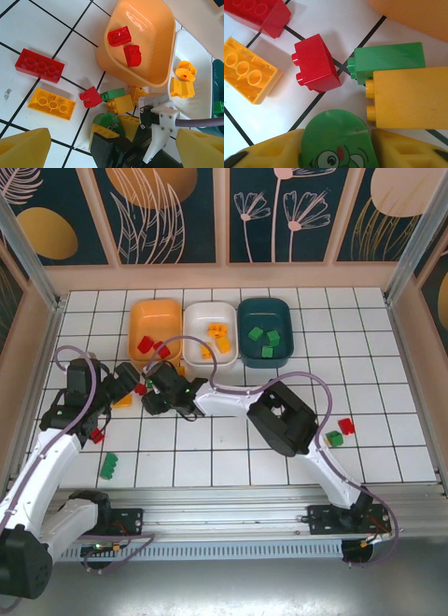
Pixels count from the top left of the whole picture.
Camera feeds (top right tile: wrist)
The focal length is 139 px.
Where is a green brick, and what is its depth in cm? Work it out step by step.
Position in the image: (386, 61)
Edges: (348, 68), (424, 55)
Size in the image = √((424 − 348)² + (68 − 55)²) = 77 px
Real size ≈ 4.3 cm
Depth = focal length × real size / size in the image = 139 × 4.3 / 77 = 7.8 cm
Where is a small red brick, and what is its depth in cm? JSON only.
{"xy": [315, 63], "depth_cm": 8.8}
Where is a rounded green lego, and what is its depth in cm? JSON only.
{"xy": [337, 140], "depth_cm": 7.3}
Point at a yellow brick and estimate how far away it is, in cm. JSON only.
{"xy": [409, 98], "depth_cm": 7.1}
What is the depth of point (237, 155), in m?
0.061
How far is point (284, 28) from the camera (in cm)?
14.2
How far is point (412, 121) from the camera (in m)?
0.068
